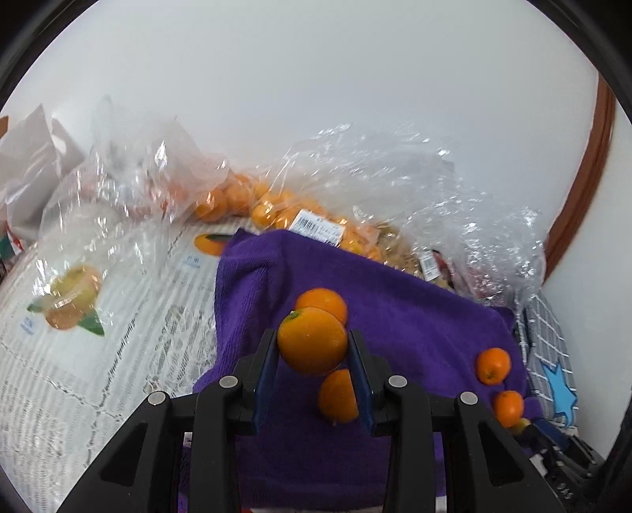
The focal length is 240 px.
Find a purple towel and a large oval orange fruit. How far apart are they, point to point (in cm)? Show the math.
Purple towel: at (301, 462), depth: about 10.8 cm
Large oval orange fruit: at (319, 298), depth: about 17.8 cm
Offset across the image: about 9.0 cm
Depth offset = 17.8 - 10.8 = 7.0 cm
Distance = sqrt(offset across the image^2 + depth offset^2) = sqrt(9.0^2 + 7.0^2) = 11.4 cm
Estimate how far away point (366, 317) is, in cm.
22.3
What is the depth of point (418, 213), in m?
0.313
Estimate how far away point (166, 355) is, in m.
0.132
